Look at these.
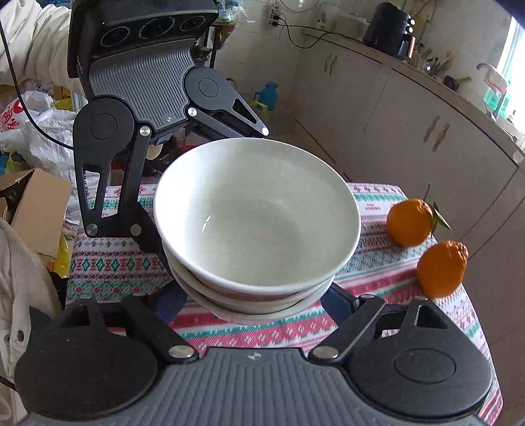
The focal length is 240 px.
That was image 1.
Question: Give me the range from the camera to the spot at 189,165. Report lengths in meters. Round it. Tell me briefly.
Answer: About 0.13 m.

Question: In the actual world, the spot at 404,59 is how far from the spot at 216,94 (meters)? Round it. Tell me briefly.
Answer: Best guess: 1.32 m.

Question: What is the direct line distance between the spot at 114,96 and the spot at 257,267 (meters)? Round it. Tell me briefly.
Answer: Roughly 0.14 m in a straight line.

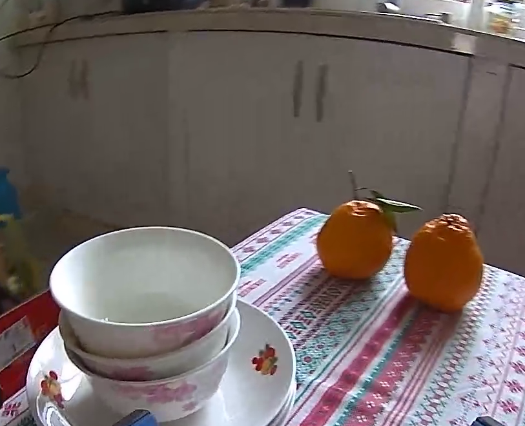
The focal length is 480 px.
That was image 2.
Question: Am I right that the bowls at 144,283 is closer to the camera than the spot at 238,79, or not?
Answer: Yes

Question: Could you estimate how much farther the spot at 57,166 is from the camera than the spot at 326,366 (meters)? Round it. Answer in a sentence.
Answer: The spot at 57,166 is 1.38 m farther back.

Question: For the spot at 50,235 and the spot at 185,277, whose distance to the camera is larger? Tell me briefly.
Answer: Looks like the spot at 50,235.

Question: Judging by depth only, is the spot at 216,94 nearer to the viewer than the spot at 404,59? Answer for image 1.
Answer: Yes

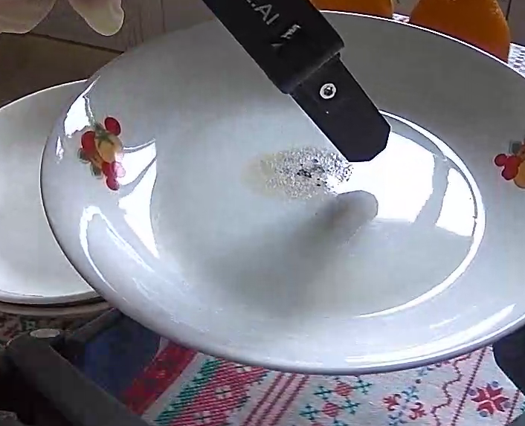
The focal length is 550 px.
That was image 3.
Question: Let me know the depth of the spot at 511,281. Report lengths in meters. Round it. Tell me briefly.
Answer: Roughly 0.13 m from the viewpoint.

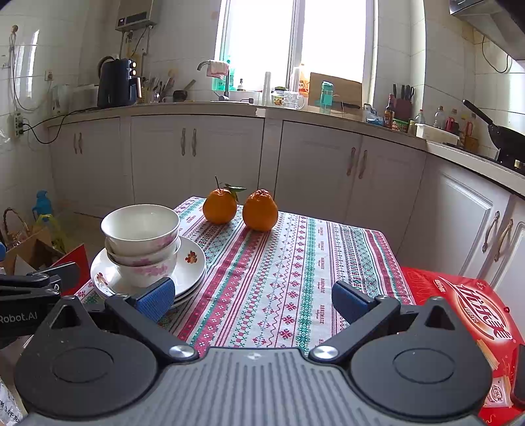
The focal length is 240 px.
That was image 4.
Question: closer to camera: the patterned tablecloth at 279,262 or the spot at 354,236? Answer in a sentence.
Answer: It looks like the patterned tablecloth at 279,262 is nearer.

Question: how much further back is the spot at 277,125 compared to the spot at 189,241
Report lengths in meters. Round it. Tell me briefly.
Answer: 0.67 m.

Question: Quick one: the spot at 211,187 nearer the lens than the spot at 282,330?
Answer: No

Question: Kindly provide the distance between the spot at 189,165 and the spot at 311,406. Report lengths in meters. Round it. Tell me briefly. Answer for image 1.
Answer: Best guess: 0.13 m.

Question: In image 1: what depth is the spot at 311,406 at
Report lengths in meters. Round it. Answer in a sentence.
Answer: It's 0.04 m away.

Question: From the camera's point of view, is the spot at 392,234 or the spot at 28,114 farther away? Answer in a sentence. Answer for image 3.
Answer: I think the spot at 28,114.

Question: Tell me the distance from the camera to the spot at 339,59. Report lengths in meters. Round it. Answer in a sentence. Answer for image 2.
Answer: It's roughly 1.10 m from the lens.

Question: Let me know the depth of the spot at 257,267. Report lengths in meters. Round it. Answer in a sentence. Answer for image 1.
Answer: It's roughly 0.14 m from the lens.

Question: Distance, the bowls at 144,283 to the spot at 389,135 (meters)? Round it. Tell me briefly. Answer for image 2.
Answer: About 0.91 m, straight-line.

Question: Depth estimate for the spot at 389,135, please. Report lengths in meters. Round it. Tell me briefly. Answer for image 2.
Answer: Maybe 1.10 m.

